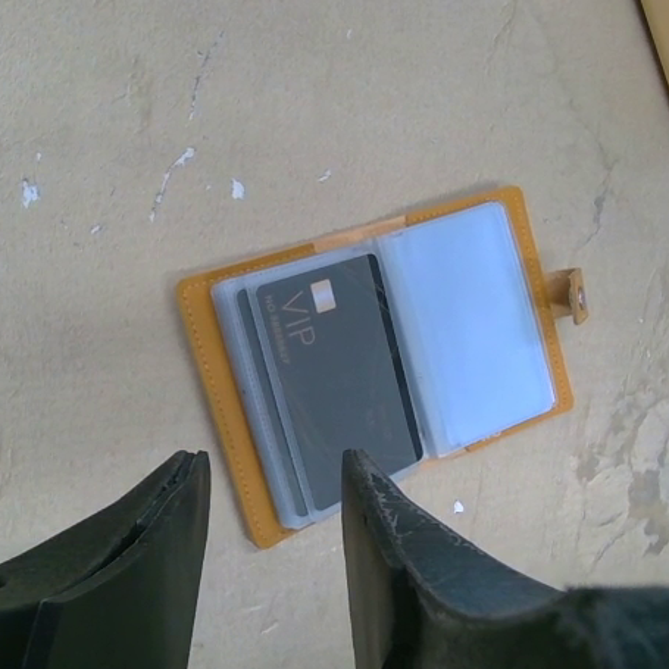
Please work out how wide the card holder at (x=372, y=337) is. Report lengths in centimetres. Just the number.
9.7
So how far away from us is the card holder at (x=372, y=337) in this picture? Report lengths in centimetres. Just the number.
24.1
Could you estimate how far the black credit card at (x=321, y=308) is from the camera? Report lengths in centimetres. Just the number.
23.1
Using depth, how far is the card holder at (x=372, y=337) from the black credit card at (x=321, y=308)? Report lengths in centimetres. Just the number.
2.5
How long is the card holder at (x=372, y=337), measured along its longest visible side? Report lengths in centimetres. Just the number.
15.4
